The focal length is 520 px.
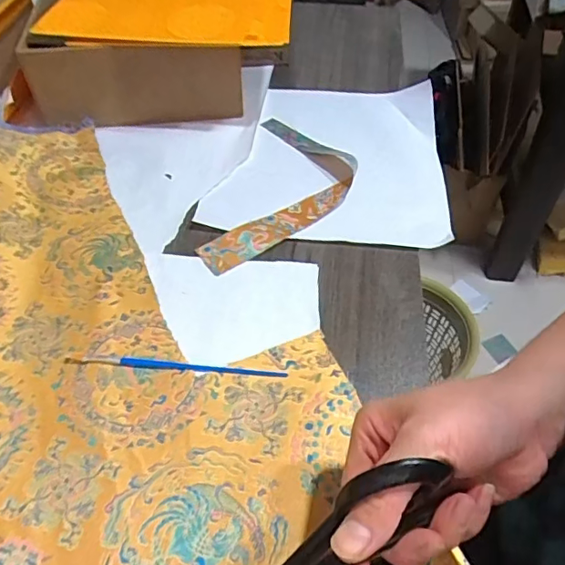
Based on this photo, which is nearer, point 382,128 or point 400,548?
point 400,548

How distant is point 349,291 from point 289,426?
0.132 m

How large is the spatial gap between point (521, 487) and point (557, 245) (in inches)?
50.73

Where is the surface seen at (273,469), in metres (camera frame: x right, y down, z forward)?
(-0.005, 0.121, 0.344)

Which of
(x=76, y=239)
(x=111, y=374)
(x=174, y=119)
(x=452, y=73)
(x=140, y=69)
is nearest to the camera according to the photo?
(x=111, y=374)

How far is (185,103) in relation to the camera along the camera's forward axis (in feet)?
1.893

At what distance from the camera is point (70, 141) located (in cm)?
56.4

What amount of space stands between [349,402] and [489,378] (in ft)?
0.389

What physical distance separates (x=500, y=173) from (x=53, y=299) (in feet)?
3.595

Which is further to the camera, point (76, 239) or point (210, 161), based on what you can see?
point (210, 161)

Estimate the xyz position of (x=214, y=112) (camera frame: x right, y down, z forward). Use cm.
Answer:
(-7.6, -19.2, 58.5)

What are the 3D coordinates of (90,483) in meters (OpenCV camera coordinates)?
(-0.123, 0.129, 0.343)

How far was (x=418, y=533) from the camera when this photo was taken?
251mm

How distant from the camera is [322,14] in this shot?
73.6 centimetres

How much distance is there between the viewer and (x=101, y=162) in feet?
1.791

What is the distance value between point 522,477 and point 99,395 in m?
0.278

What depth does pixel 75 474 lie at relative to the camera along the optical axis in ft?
1.137

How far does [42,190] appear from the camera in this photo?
0.518m

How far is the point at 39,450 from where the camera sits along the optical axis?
0.357 metres

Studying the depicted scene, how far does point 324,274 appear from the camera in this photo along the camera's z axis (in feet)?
1.478

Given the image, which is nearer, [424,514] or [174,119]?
[424,514]

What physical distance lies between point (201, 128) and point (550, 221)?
1.097m

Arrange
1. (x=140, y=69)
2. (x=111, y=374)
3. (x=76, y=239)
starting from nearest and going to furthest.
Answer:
1. (x=111, y=374)
2. (x=76, y=239)
3. (x=140, y=69)
